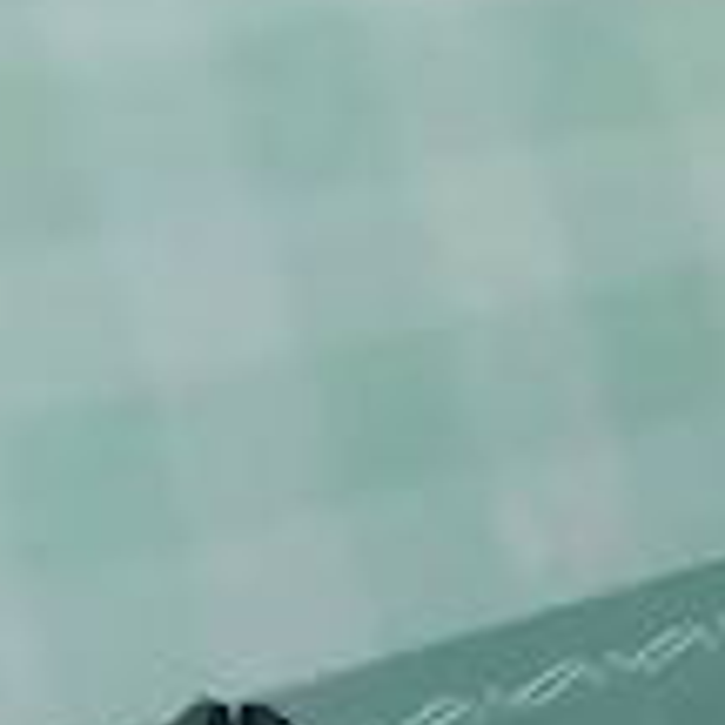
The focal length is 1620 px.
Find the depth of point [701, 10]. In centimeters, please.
43.8 cm.

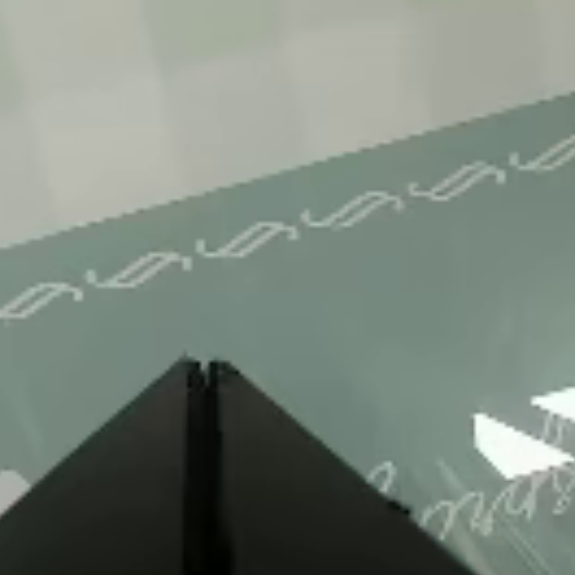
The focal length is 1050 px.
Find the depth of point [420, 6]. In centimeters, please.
31.5 cm.

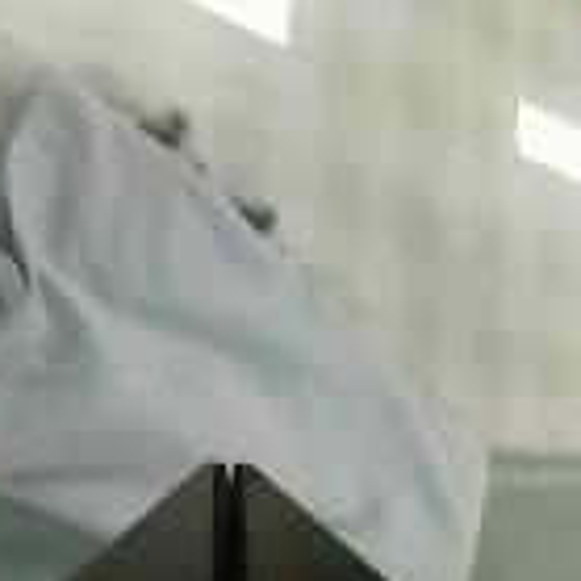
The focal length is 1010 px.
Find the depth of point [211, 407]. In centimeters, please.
45.4 cm.

